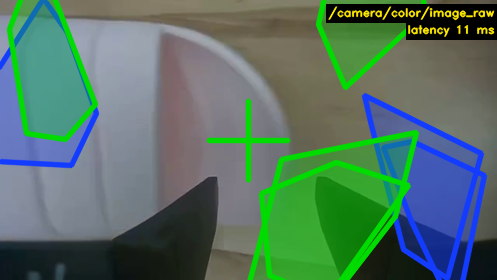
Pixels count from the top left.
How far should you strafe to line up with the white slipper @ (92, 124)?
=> 7.0 centimeters to the left.
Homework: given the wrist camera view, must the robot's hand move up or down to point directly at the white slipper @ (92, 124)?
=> Up.
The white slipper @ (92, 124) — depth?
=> About 9.8 centimeters.
